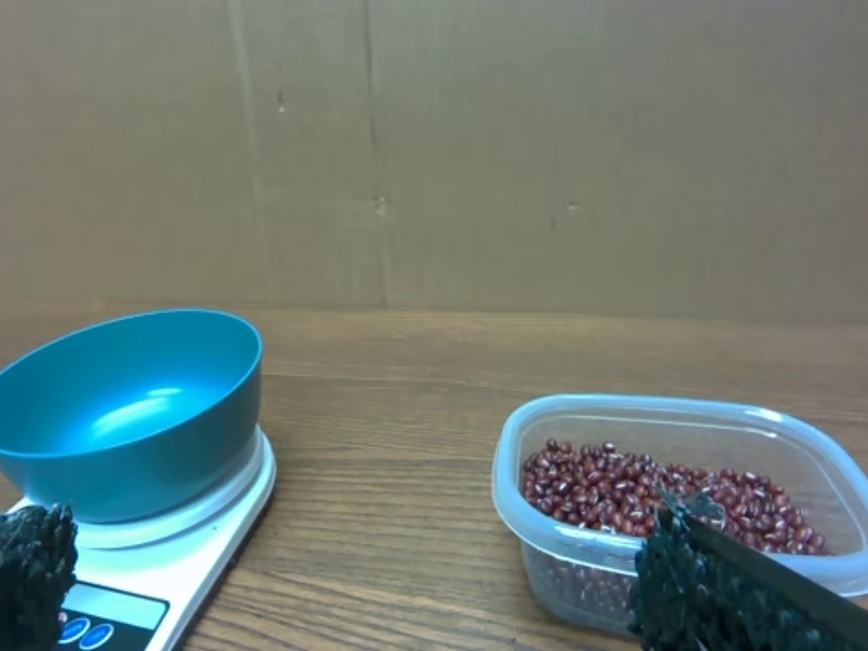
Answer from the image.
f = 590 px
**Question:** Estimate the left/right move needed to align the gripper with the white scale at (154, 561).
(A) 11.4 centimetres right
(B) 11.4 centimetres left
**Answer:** (B)

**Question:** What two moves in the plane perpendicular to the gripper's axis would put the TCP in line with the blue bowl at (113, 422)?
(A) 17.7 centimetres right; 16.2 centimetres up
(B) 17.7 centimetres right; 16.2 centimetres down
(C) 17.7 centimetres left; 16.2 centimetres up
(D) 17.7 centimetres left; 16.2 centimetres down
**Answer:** (D)

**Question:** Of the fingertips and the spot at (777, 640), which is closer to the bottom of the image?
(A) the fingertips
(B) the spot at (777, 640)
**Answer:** (B)

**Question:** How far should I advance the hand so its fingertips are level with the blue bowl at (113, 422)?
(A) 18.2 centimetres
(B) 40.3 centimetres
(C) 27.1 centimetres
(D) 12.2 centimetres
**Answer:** (C)

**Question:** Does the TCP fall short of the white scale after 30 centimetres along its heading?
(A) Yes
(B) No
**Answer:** (B)

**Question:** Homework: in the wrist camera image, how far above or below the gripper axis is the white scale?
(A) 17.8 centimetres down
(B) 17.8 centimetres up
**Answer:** (A)

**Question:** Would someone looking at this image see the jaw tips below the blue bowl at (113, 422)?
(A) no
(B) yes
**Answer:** (B)

